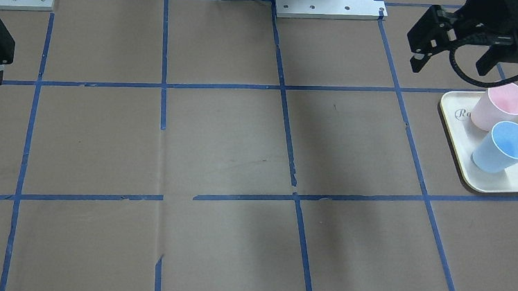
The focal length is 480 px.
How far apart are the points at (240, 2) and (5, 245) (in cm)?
69.5
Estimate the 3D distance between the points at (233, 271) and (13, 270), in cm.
35.5
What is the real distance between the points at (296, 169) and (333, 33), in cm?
34.7
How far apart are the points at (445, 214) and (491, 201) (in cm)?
9.6
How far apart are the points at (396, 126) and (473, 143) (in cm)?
14.6
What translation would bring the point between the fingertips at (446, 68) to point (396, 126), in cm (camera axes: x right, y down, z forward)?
5.8, 7.8, 30.7
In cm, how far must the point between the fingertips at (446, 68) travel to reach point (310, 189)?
32.5
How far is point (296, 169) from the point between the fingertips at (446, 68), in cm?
33.1
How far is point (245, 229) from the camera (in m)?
0.828
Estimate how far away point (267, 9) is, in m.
1.088
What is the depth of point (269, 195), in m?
0.864
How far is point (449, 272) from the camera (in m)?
0.808
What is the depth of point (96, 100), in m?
0.946
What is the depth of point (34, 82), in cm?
95.7
